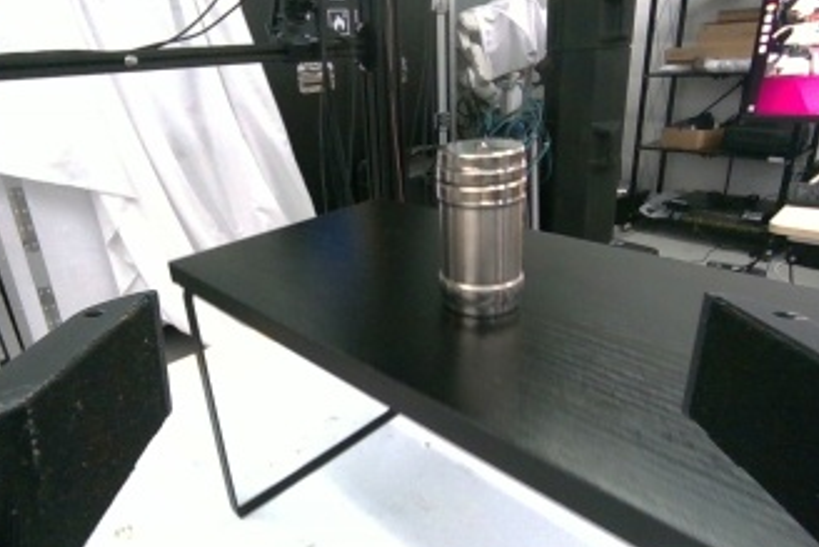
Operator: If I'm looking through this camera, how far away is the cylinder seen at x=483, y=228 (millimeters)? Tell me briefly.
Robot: 248 mm, roughly.
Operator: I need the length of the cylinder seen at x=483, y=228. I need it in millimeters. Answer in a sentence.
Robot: I'd guess 85 mm.
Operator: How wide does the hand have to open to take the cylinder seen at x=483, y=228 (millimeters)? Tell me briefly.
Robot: About 38 mm across.
